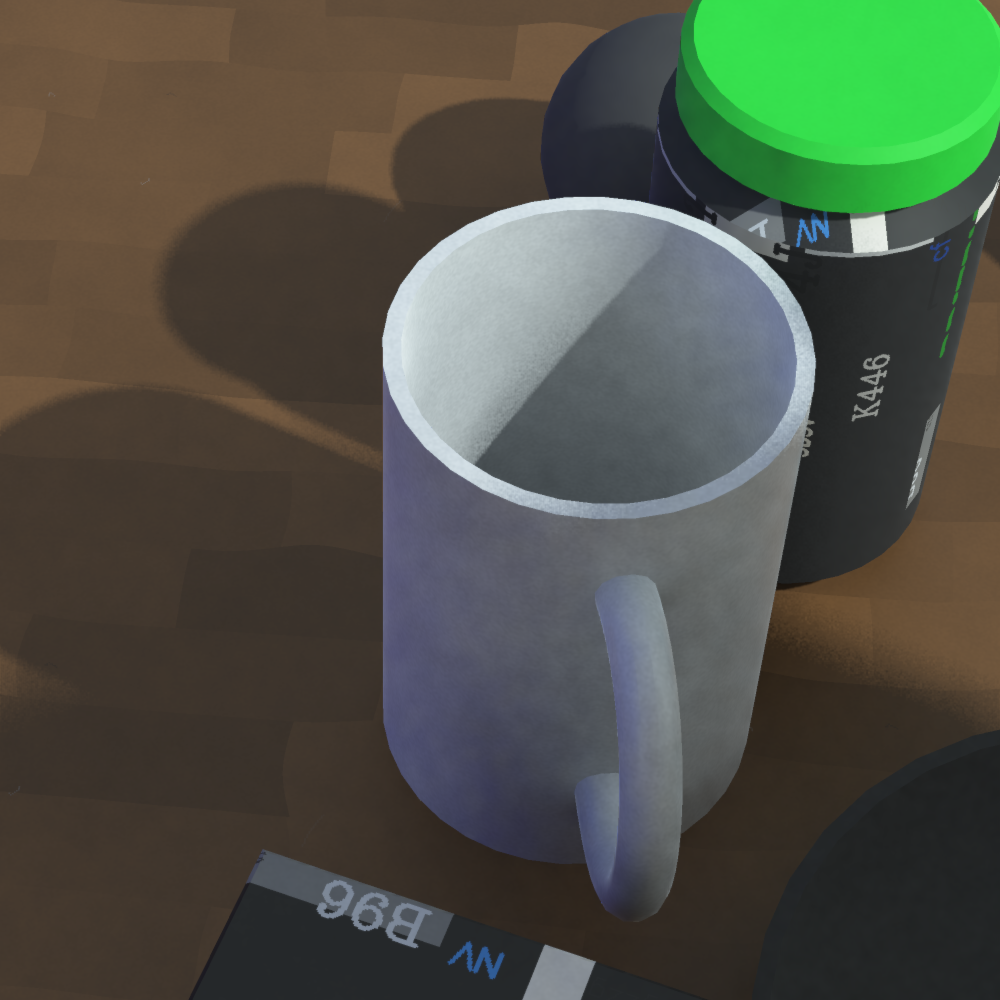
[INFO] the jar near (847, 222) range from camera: 443 millimeters
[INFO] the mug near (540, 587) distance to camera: 418 millimeters
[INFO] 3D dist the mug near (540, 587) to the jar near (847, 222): 83 millimeters
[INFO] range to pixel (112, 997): 461 millimeters
